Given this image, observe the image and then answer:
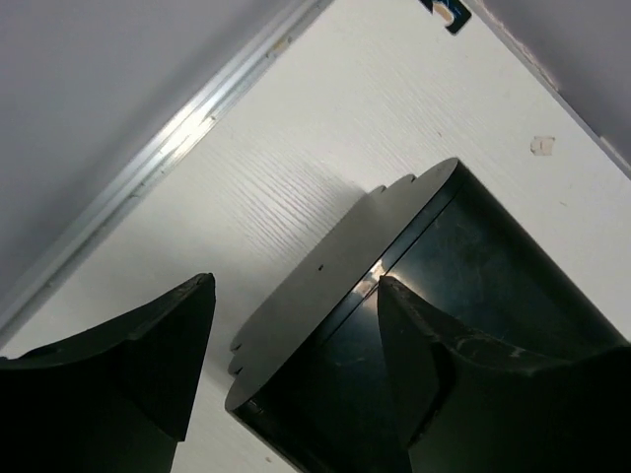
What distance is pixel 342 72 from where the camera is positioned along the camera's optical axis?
0.390 meters

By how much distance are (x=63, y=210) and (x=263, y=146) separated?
18.6 cm

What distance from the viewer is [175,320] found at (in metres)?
0.108

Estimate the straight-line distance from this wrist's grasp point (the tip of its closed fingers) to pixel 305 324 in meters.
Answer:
0.070

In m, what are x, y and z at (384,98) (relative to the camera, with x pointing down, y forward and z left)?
(-0.146, 0.397, -0.078)

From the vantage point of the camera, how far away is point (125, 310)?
35.2cm

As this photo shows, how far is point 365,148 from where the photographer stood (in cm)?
39.2

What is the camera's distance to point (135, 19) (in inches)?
10.10

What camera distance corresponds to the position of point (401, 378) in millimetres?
109

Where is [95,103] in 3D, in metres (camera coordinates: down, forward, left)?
(-0.099, 0.278, 0.154)

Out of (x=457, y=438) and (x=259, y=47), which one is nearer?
(x=457, y=438)

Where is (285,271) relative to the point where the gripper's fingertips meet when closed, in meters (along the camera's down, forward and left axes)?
(0.014, 0.228, 0.017)

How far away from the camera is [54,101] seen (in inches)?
9.98

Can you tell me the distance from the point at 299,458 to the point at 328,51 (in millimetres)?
359

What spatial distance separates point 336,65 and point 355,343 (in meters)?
0.299

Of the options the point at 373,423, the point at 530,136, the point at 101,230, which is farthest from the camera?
the point at 530,136

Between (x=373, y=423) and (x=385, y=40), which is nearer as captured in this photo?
(x=373, y=423)

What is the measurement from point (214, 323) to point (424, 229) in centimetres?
23.6

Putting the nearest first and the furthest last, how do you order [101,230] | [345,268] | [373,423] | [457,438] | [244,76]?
[457,438] < [373,423] < [345,268] < [101,230] < [244,76]

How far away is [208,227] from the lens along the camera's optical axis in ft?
1.198

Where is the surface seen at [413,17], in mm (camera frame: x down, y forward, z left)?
(-236, 405, -111)

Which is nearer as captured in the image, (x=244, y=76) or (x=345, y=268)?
(x=345, y=268)

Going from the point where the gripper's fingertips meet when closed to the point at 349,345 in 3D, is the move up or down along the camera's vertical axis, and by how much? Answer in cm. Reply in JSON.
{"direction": "down", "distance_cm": 3.7}

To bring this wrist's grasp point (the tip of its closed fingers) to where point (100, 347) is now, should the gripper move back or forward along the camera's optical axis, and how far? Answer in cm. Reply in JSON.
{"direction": "back", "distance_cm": 7.1}

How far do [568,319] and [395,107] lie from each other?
0.861 feet

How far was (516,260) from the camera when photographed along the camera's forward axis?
21.4 cm

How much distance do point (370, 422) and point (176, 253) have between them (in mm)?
238
